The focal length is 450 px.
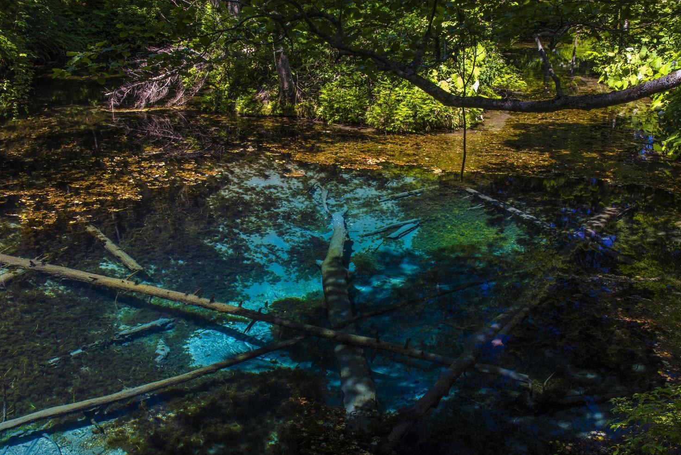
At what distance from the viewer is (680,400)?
2515mm

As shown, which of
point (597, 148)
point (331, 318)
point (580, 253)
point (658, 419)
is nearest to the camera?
point (658, 419)

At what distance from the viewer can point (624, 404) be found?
9.77 ft

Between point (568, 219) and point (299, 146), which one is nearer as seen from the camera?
point (568, 219)

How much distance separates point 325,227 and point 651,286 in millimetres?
3996

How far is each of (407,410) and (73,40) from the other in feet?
71.5

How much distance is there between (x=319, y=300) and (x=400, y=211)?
2449 mm

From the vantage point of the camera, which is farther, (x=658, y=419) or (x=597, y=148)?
(x=597, y=148)

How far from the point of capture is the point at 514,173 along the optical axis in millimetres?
8172

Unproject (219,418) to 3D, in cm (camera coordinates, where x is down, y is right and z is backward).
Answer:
(153, -97, -358)

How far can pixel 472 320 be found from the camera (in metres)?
4.50

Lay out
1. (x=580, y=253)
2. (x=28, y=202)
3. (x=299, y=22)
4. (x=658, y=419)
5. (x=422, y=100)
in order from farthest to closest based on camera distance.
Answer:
(x=422, y=100) > (x=28, y=202) > (x=580, y=253) > (x=299, y=22) > (x=658, y=419)

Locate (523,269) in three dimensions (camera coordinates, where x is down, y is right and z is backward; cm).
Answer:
(50, 216, -528)

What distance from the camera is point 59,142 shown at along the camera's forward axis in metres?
10.3

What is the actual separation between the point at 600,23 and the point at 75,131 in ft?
37.9

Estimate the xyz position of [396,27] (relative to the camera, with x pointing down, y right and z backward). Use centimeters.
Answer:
(-484, 136, -1086)

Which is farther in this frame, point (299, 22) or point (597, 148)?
point (597, 148)

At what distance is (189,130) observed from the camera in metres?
11.6

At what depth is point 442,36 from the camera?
11.3ft

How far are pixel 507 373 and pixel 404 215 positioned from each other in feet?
11.5

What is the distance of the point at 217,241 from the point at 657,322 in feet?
16.7

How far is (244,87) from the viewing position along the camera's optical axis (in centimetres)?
1360

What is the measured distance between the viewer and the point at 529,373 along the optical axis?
3.78 metres
